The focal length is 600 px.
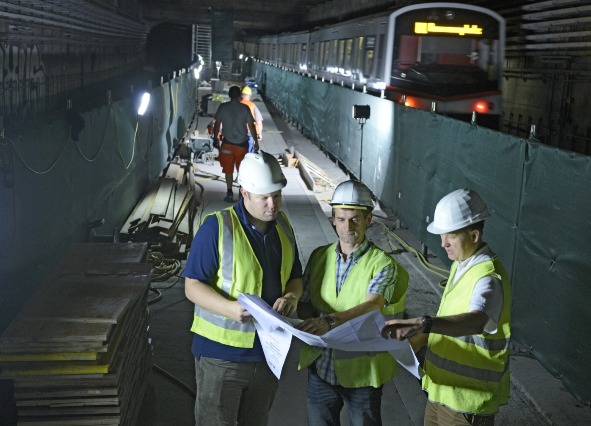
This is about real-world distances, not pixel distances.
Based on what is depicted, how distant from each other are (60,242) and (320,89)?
14327mm

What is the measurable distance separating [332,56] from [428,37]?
8.07 m

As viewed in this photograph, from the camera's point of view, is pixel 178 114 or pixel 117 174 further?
pixel 178 114

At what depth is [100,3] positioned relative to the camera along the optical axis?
21.8m

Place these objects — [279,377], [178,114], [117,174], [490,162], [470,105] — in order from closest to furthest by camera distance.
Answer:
[279,377]
[490,162]
[117,174]
[470,105]
[178,114]

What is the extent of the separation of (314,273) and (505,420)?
90.7 inches

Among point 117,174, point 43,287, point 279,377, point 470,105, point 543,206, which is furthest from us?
point 470,105

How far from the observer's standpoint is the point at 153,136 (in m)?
12.4

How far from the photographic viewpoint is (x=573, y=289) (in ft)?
15.1

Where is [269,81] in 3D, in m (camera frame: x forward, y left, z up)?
(37.88, 1.61, 8.24)

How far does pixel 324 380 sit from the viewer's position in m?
3.32

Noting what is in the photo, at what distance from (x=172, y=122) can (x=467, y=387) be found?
1476 centimetres

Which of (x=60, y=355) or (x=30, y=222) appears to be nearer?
(x=60, y=355)

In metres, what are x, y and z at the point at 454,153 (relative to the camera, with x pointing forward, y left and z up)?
(7.52, -1.98, 0.75)

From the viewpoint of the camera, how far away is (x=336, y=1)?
123ft

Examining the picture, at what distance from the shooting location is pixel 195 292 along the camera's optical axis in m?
3.09

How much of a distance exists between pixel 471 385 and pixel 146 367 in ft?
8.61

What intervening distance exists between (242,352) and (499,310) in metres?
1.31

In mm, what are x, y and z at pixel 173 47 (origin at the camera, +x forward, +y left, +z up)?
(52000, 10511, 14277)

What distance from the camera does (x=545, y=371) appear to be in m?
5.40

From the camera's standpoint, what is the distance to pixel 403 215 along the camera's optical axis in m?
9.77

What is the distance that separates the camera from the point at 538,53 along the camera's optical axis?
17.3 metres

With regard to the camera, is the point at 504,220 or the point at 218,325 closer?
the point at 218,325
